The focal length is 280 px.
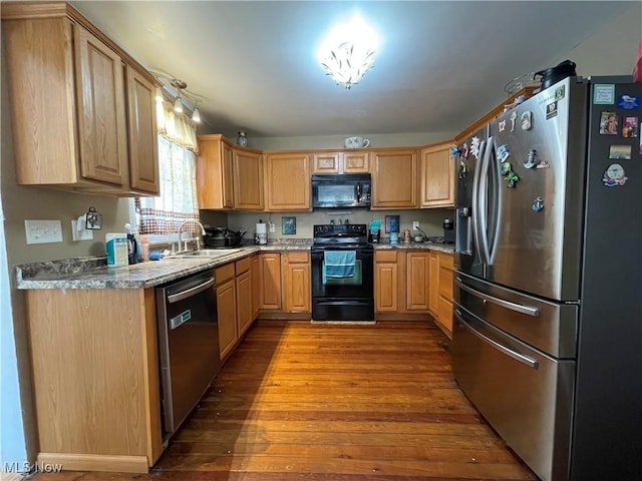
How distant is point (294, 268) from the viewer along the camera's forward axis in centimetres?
339

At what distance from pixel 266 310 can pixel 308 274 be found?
2.25 ft

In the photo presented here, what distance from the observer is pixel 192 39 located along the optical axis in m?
1.83

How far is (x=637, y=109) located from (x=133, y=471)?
2.67 meters

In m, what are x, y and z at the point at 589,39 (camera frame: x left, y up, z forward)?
(-1.85, 1.39, 1.90)

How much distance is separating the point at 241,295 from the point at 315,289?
989 millimetres

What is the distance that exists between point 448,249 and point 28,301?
310cm

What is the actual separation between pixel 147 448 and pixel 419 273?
289cm

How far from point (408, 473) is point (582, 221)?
1.35m

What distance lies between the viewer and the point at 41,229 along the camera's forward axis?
4.58 ft

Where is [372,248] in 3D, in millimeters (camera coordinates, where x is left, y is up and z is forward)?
(-621, -90, 3309)

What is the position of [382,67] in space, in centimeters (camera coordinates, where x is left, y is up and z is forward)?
(-49, 137, 218)

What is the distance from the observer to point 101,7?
1560 mm

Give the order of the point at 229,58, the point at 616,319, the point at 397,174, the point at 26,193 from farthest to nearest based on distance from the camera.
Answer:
the point at 397,174
the point at 229,58
the point at 26,193
the point at 616,319

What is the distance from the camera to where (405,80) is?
2.41m

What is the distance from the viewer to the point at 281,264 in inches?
134

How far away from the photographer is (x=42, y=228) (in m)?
1.40

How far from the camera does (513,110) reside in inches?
53.0

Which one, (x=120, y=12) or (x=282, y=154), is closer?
(x=120, y=12)

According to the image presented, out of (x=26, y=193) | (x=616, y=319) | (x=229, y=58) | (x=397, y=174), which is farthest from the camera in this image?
(x=397, y=174)

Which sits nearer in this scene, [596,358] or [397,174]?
[596,358]

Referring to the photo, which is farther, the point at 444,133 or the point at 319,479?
the point at 444,133

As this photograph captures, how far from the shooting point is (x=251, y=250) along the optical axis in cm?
309
